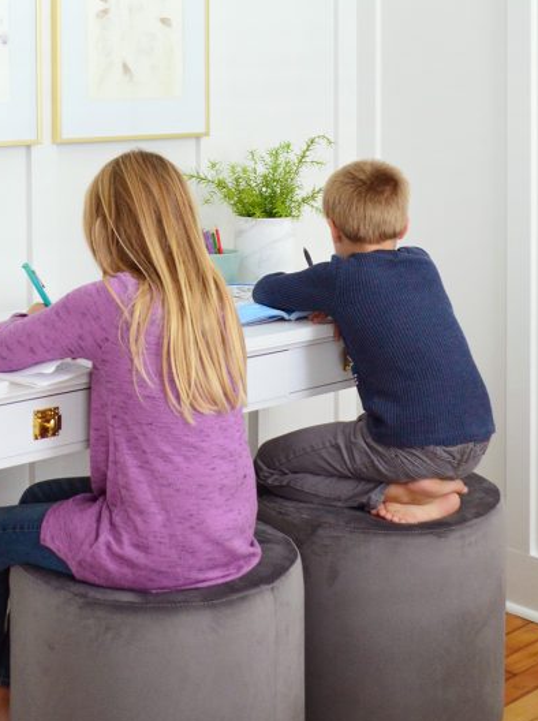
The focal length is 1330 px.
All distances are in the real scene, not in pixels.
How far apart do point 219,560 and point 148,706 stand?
25cm

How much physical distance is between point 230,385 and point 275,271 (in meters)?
0.92

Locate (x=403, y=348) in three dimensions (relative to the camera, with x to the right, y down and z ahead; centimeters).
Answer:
(25, -2, 251)

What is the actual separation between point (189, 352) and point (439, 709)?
2.96 ft

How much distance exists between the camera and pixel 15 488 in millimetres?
2952

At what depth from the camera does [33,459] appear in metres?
2.26

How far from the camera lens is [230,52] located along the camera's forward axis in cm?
326

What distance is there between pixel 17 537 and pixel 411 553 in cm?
73

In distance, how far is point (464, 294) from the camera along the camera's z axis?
3.46m

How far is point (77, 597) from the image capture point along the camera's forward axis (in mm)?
2138

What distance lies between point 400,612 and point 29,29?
4.65ft

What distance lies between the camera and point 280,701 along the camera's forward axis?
2.23 m

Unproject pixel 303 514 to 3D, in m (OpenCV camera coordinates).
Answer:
(0.06, 0.29, 2.58)

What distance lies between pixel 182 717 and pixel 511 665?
122 cm

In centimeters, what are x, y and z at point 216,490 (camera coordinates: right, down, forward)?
(-9, 21, 219)

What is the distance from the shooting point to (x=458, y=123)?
11.2ft

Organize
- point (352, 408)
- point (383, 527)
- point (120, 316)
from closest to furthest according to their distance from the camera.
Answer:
point (120, 316), point (383, 527), point (352, 408)

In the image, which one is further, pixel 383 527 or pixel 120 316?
pixel 383 527

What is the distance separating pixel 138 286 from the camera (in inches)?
84.2

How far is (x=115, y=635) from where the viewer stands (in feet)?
6.90

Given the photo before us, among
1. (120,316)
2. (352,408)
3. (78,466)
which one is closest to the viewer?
(120,316)

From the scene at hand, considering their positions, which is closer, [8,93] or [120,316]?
[120,316]
